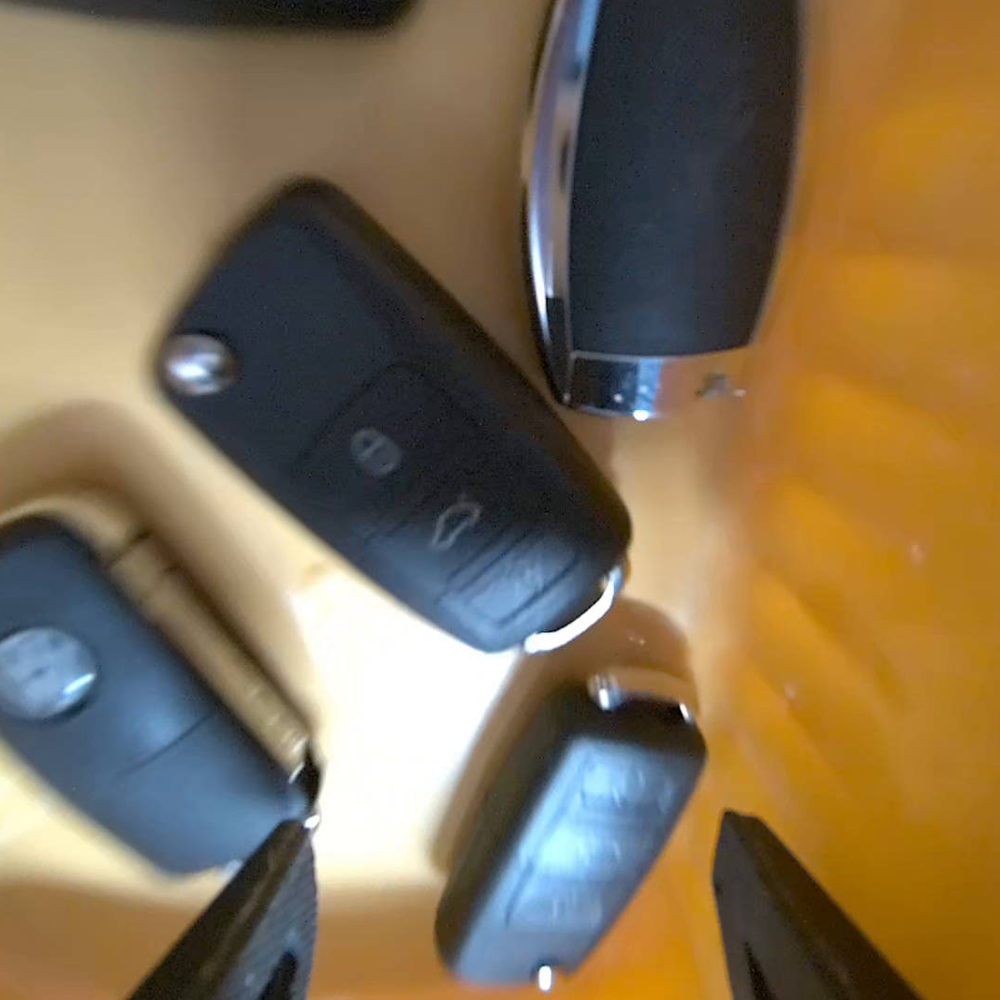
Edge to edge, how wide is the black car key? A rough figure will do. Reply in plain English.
Maybe 36 millimetres.
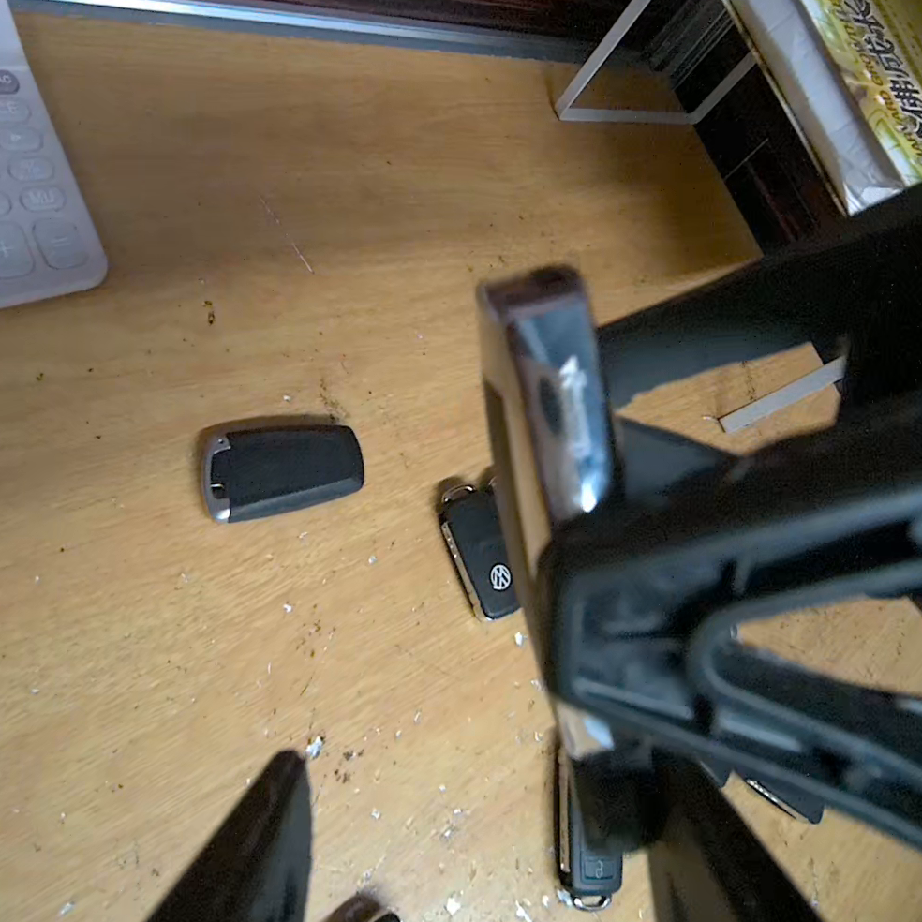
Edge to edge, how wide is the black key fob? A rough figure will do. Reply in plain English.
Maybe 44 millimetres.
